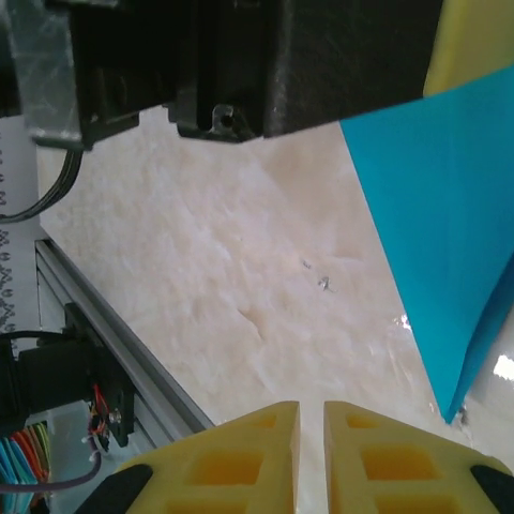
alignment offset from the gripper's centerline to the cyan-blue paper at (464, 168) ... Right 4.5 centimetres, then up 4.3 centimetres.
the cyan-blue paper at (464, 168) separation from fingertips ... 8.3 centimetres.
